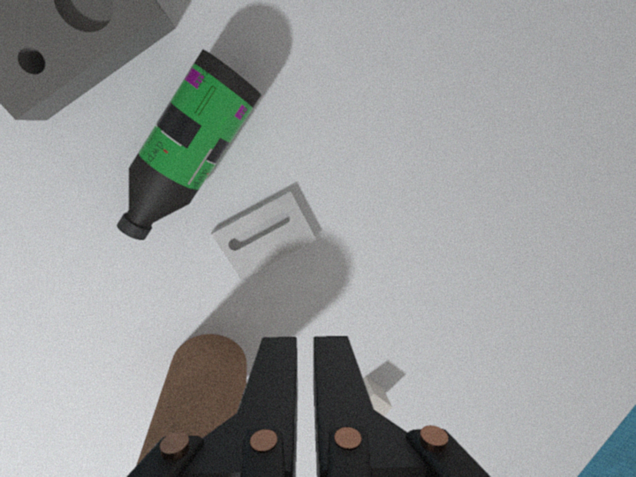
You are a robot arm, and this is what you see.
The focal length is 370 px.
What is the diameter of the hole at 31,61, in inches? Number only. 0.8
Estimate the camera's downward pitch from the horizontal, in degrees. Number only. 70
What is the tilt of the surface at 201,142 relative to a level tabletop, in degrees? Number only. 23
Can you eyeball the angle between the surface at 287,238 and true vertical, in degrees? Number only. 90
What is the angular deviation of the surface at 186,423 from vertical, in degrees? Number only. 0
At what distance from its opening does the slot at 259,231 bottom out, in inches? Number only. 0.4
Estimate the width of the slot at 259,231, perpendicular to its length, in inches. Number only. 0.6
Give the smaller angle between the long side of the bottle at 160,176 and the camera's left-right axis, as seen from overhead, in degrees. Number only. 54
